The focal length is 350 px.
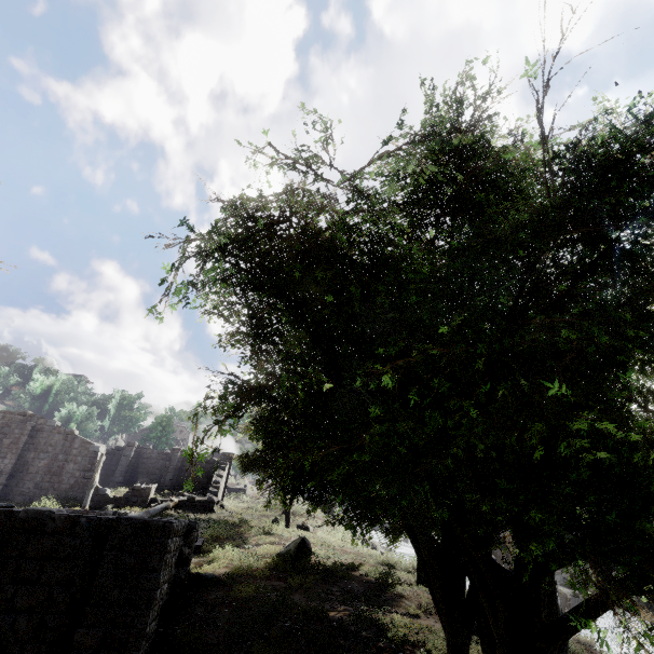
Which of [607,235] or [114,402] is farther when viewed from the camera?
[114,402]

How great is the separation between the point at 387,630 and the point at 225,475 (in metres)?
27.3

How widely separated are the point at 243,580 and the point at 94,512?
27.5ft

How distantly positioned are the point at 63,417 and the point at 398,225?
6218 cm

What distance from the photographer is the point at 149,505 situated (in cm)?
2517

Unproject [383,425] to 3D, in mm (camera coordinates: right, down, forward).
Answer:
(535, 925, 3224)

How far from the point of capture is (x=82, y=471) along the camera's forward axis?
996 inches

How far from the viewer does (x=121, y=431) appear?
64.4 meters

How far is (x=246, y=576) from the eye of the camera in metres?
13.2

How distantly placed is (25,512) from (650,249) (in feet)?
39.6

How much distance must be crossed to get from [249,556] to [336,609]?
647cm

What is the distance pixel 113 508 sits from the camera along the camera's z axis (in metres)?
22.1

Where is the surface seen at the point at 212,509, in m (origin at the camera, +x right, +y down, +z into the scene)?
(-8.61, 13.73, 25.87)

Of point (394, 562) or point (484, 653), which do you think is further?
point (394, 562)

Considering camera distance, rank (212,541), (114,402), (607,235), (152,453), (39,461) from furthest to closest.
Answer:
(114,402) → (152,453) → (39,461) → (212,541) → (607,235)

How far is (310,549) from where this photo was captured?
15.0 metres

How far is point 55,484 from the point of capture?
2459 cm

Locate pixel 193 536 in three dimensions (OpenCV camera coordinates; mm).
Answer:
(-4655, 7341, 12051)

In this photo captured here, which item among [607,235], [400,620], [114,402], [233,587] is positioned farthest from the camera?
[114,402]

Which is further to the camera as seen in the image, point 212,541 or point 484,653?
point 212,541

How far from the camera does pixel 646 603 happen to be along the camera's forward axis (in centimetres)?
3187

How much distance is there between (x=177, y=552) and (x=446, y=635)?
9.61m

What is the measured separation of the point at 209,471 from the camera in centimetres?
3539
